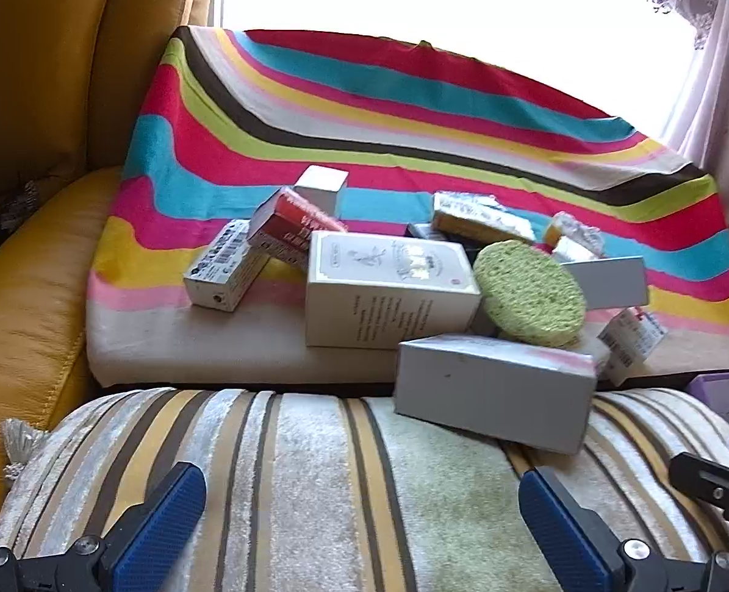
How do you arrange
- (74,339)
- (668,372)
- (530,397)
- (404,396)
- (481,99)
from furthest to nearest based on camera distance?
(481,99), (668,372), (74,339), (404,396), (530,397)

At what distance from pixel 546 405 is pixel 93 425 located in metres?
0.198

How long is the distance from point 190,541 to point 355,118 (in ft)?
1.917

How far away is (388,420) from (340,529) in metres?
0.062

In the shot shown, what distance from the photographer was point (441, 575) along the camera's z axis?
3.44 inches

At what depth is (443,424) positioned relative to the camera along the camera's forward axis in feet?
0.517

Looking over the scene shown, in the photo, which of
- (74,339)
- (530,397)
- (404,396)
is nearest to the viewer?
(530,397)

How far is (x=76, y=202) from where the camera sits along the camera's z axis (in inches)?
11.25

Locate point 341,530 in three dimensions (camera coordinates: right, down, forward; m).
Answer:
(-0.007, 0.071, 0.099)

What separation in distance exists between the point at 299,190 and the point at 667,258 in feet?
1.806

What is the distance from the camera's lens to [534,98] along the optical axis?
0.630 metres

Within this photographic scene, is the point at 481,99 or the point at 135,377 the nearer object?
the point at 135,377

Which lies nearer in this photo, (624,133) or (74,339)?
(74,339)

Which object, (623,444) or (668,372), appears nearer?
(623,444)

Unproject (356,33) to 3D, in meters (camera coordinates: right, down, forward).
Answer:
(-0.013, -0.478, 0.558)

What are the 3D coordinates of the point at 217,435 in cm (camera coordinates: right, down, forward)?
(-5.8, 5.3, 13.1)

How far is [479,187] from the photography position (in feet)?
1.441

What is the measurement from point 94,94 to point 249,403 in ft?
1.355

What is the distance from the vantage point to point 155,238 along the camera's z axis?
276 mm

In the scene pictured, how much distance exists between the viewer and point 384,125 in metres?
0.556

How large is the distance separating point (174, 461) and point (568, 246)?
322mm

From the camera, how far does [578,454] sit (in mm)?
137

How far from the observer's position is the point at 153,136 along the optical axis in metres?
0.265
